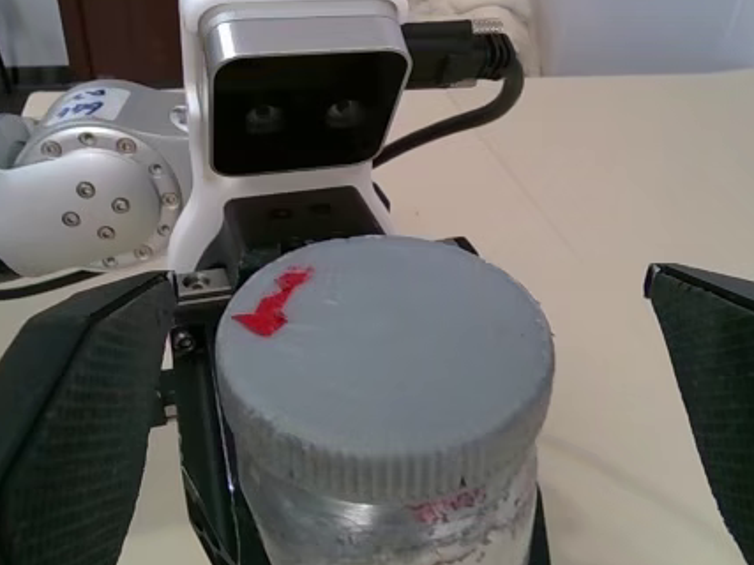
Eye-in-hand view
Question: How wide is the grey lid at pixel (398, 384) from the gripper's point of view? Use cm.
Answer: 4.2 cm.

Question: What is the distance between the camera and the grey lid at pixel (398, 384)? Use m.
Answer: 0.083 m.

